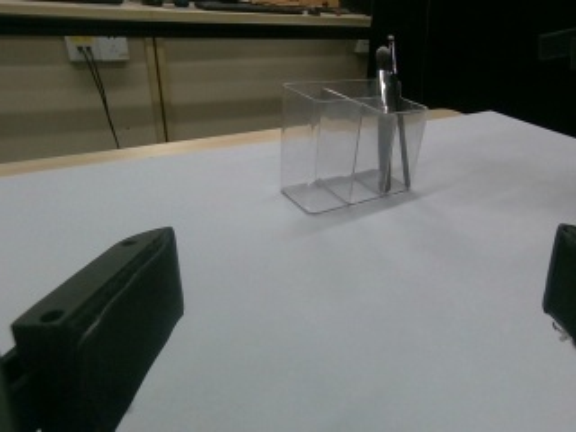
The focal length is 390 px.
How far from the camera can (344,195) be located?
13.63 inches

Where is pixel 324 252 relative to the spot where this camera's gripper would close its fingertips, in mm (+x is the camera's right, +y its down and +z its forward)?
(8, 20, 183)

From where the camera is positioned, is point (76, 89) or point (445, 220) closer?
point (445, 220)

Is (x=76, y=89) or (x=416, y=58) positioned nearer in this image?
(x=76, y=89)

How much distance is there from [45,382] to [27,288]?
0.230m

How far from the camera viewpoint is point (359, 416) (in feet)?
0.595

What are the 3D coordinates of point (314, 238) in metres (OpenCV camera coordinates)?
(0.021, 0.018, 0.312)

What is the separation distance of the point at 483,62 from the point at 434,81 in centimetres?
23.6

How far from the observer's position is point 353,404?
18.7 cm

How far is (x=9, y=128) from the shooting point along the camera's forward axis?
4.174ft

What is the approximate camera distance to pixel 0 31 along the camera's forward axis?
0.882 m

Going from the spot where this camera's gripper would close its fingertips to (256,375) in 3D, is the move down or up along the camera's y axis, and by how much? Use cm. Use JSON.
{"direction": "down", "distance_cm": 7.4}

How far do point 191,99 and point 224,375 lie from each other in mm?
1481

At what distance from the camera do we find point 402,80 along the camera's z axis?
1.481 meters

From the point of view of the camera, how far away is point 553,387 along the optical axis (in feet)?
0.635

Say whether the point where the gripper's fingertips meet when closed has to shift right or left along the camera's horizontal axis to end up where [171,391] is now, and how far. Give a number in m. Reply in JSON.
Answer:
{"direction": "left", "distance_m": 0.076}

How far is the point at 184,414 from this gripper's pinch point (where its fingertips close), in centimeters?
12.8

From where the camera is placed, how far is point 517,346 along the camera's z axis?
0.218m

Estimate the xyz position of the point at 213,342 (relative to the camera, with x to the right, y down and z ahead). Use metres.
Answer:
(-0.040, 0.070, 0.219)

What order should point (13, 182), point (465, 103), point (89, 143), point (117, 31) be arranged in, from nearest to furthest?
point (13, 182)
point (117, 31)
point (465, 103)
point (89, 143)

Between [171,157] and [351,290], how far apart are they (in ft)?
0.893

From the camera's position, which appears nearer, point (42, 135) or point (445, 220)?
point (445, 220)

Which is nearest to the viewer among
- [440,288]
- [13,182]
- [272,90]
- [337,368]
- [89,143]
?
[337,368]

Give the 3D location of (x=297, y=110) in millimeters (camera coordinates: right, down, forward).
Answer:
(9, -86, 318)

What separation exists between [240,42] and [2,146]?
869 mm

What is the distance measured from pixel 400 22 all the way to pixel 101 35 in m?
1.009

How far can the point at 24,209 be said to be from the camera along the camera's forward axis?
1.103ft
